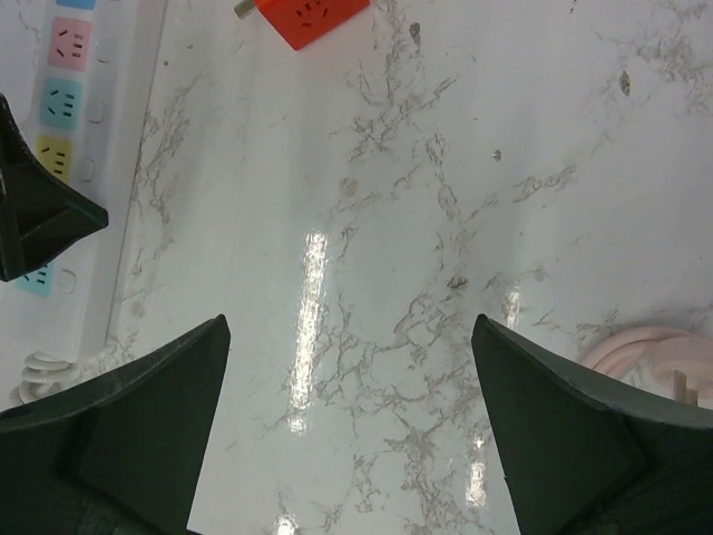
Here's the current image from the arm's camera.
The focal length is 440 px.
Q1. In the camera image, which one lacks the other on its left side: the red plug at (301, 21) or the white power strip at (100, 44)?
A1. the white power strip

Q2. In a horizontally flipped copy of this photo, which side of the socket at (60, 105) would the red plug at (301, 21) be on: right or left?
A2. left

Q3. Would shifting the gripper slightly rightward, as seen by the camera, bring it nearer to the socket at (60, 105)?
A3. no

